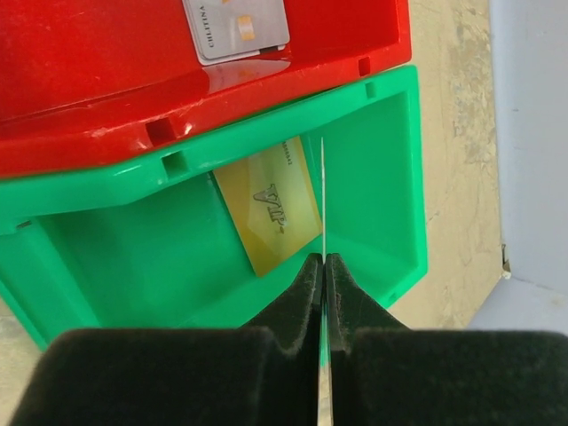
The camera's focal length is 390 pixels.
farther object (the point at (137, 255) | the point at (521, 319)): the point at (521, 319)
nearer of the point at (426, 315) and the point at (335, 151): the point at (335, 151)
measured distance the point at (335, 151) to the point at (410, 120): 54 mm
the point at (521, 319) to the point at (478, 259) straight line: 123 mm
